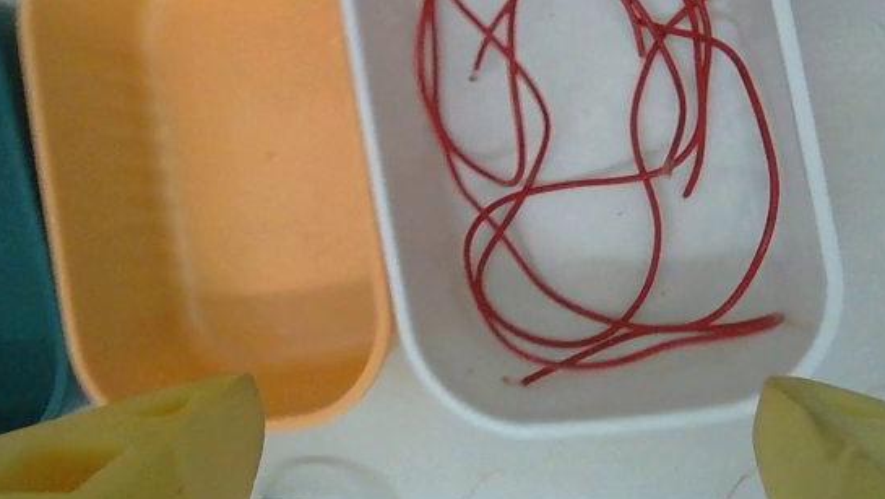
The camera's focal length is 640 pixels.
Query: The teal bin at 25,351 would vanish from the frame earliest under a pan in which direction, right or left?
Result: Right
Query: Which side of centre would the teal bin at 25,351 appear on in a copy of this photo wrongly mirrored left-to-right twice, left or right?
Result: Left
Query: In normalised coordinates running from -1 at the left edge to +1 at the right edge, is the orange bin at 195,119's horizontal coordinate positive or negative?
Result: Negative
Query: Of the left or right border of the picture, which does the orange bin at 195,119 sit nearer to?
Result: Left
